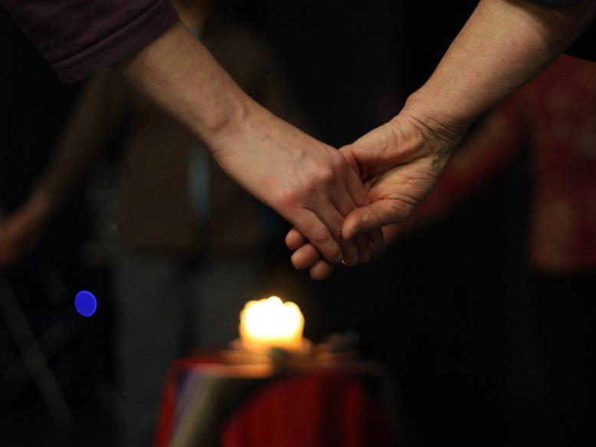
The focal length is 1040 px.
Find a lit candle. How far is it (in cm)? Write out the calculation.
Position in the image: (271, 325)
Edge pixels: (240, 323), (302, 327)
Apparent size = √((302 - 240)² + (327 - 323)²) = 62 px
True size ≈ 7.5 cm
Depth = focal length · true size / apparent size = 1040 · 7.5 / 62 = 125.8 cm
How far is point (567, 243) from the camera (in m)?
1.245
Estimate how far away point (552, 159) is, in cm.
125.7
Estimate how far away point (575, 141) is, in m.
1.236
